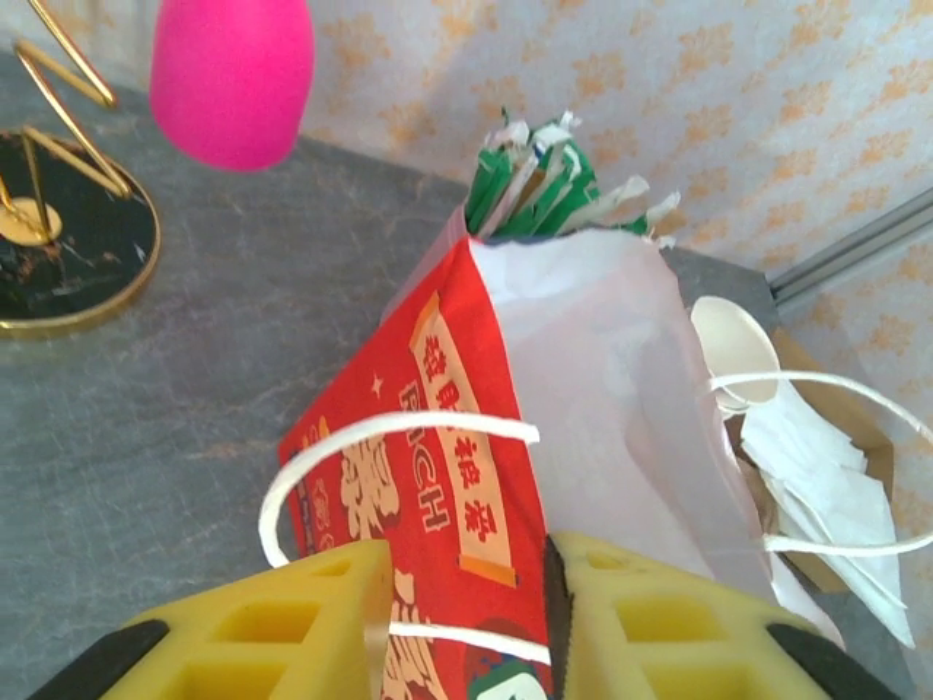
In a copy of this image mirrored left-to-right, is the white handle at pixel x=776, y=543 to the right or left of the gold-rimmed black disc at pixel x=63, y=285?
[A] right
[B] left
[B]

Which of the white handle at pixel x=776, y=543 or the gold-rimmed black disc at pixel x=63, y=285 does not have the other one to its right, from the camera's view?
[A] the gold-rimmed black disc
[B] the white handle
[B]

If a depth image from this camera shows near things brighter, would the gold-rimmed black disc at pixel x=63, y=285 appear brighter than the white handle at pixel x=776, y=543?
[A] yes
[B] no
[B]

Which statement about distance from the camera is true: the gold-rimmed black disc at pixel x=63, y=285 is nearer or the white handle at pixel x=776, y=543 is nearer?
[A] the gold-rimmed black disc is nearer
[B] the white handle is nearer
[B]

